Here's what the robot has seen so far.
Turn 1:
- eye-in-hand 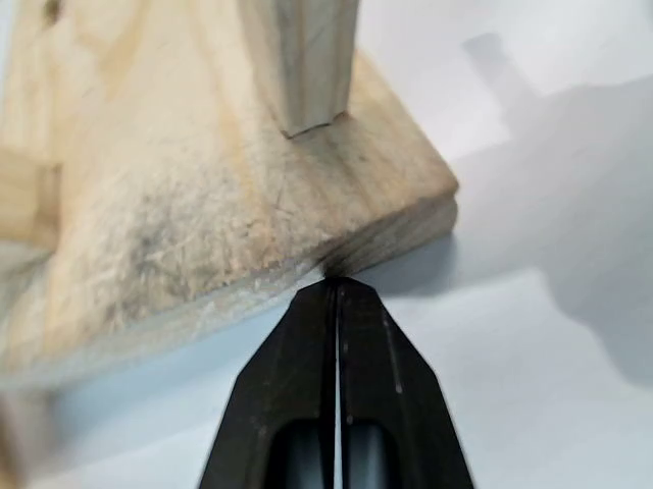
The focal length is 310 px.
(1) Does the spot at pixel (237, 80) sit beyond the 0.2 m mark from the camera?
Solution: Nope
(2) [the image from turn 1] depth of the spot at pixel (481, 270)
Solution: 0.092 m
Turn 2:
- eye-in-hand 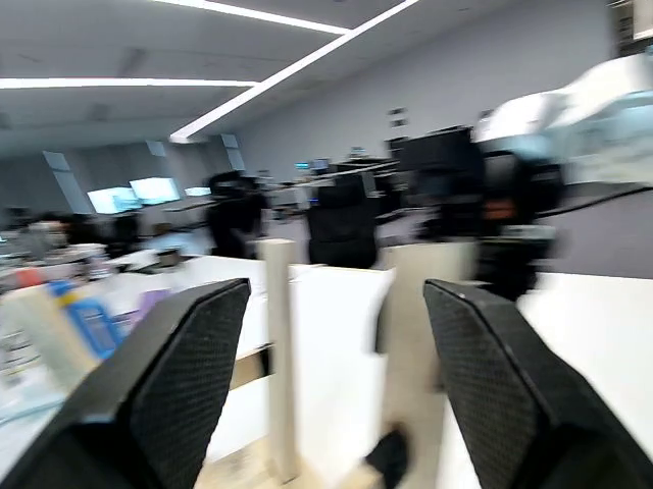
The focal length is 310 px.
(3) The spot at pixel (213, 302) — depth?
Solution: 0.073 m
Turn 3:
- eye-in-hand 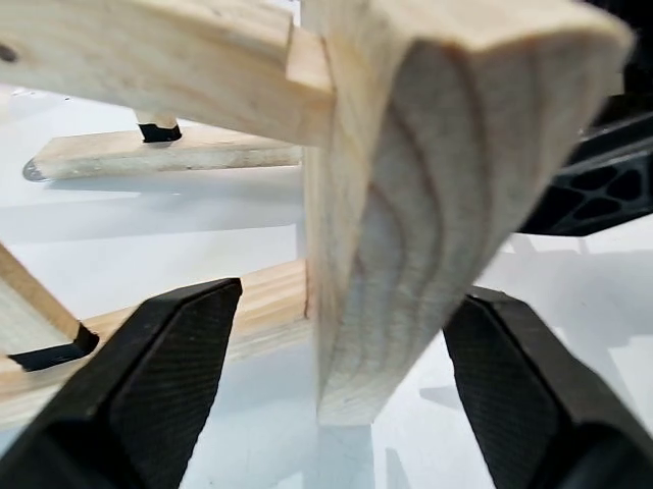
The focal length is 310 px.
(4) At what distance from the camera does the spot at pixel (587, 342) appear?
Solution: 0.149 m
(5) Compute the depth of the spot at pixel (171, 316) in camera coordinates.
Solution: 0.065 m
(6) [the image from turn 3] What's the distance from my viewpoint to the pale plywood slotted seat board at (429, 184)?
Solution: 0.045 m
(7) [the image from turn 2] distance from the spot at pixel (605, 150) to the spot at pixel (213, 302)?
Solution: 0.293 m
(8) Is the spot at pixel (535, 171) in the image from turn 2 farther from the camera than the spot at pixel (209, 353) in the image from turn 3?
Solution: Yep
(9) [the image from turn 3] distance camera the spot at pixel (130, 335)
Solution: 0.060 m
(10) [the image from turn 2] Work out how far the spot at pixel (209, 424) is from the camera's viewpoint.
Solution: 0.070 m
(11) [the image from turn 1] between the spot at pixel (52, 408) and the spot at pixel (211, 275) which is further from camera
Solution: The spot at pixel (52, 408)
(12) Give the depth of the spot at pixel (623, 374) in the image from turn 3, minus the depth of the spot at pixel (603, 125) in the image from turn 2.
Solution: -0.083 m
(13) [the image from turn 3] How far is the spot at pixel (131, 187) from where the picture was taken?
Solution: 0.246 m
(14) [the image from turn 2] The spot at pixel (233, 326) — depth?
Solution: 0.084 m
